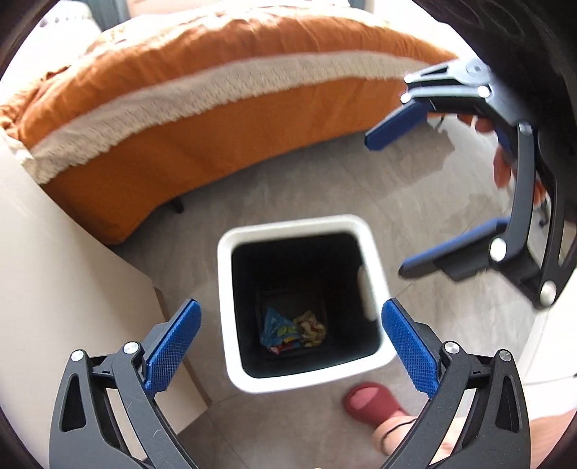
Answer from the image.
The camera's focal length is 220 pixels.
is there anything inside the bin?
Yes, some crumpled wrappers
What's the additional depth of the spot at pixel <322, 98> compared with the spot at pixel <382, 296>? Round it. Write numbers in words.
Twenty-one centimetres
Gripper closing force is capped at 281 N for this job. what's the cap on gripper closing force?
281 N
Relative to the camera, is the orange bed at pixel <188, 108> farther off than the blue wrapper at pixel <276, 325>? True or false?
False
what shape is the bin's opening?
Square with rounded corners
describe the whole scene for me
The gripper is over a white-rimmed bin with a dark inside, standing on a grey tiled floor with a few crumpled wrappers at the bottom. Behind it is something draped in orange fabric with a pale lacy band, likely a bed. A second gripper with blue pads reaches in from the right, and a foot in a red slipper shows near the bottom.
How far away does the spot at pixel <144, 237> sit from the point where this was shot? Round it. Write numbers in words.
Fifty-nine centimetres
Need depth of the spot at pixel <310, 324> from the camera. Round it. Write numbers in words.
Forty-seven centimetres
